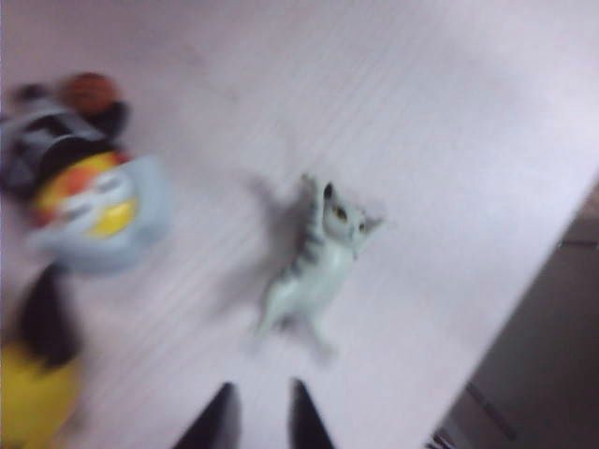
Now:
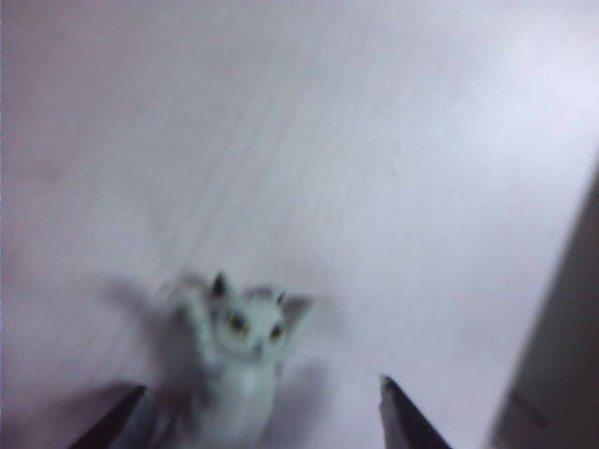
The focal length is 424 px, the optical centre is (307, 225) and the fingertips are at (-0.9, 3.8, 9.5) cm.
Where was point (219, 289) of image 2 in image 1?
[328, 192]
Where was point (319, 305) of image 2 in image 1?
[388, 225]
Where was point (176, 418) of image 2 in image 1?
[286, 266]
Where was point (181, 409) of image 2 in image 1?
[289, 263]
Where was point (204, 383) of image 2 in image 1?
[309, 248]
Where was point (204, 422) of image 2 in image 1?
[305, 272]
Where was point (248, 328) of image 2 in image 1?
[347, 217]
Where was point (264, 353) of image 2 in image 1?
[353, 236]
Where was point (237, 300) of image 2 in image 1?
[340, 200]
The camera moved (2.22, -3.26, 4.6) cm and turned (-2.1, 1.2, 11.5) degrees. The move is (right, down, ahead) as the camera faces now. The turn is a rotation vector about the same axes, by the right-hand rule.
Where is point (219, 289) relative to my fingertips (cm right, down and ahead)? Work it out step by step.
Same point in image 1: (328, 192)
Lens distortion: small
Without the rotation = (328, 192) rotated by (2.1, -1.2, -11.5) degrees = (311, 174)
Disparity in y = 174 - 289 = -115 px
Pixels from centre = 174 - 225 = -51 px
Depth = (focal length * move down - pixels from centre * move ahead) / disparity = (424 * (-3.26) - (-51) * 4.6) / (-115) = (-1382.24 - (-234.6)) / (-115) = -1147.64 / (-115) = 10.0 cm
Right of the camera = (x - centre x) * depth / focal length = (219 - 307) * 10.0 / 424 = -2.1 cm
Down from the camera = (y - centre y) * depth / focal length = (289 - 225) * 10.0 / 424 = 1.5 cm
Offset = (right, down, depth) - fingertips = (-2.1, 1.5, 10.0) - (-0.9, 3.8, 9.5) = (-1.2, -2.3, 0.5) cm
Between the fingers? maybe
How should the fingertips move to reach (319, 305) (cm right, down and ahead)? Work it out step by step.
Same point in image 1: (388, 225)
Lens distortion: small
Without the rotation = (388, 225) rotated by (2.1, -1.2, -11.5) degrees = (376, 194)
Disparity in y = 194 - 305 = -111 px
Pixels from centre = 194 - 225 = -31 px
Depth = (focal length * move down - pixels from centre * move ahead) / disparity = (424 * (-3.26) - (-31) * 4.6) / (-111) = (-1382.24 - (-142.6)) / (-111) = -1239.64 / (-111) = 11.2 cm
Right of the camera = (x - centre x) * depth / focal length = (319 - 307) * 11.2 / 424 = 0.3 cm
Down from the camera = (y - centre y) * depth / focal length = (305 - 225) * 11.2 / 424 = 2.1 cm
Offset = (right, down, depth) - fingertips = (0.3, 2.1, 11.2) - (-0.9, 3.8, 9.5) = (1.2, -1.7, 1.7) cm
Between the fingers? no
